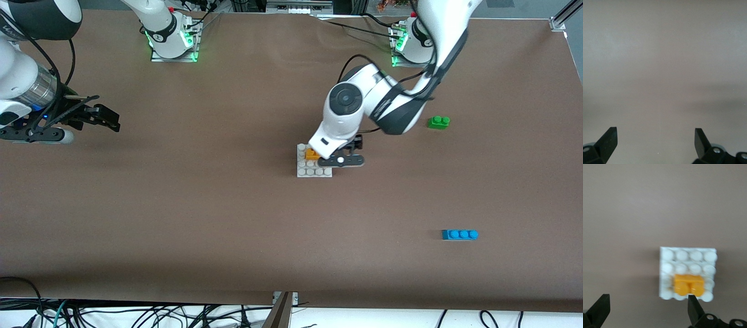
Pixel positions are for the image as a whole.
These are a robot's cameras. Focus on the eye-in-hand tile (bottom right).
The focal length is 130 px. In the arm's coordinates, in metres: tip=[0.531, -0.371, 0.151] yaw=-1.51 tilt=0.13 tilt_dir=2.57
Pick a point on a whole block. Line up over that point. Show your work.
Whole block: pixel (688, 284)
Going straight down, the gripper lands at: (658, 260)
Error right in the picture ≈ 0.066 m
Error up in the picture ≈ -0.039 m
Picture right, in the arm's axes = (cos(yaw), sin(yaw)) = (cos(-1.51), sin(-1.51)) = (0.061, -0.998)
Picture up, in the arm's axes = (-sin(yaw), cos(yaw)) = (0.998, 0.061)
Move = error right × picture right + error up × picture up = 0.066 × (0.061, -0.998) + (-0.039) × (0.998, 0.061) = (-0.035, -0.068) m
Goal = tip + move = (0.531, -0.371) + (-0.035, -0.068) = (0.496, -0.439) m
Distance to move = √((-0.035)² + (-0.068)²) = 0.076 m
Already lined up (within 0.02 m)? 0.076 ≥ 0.02, so no
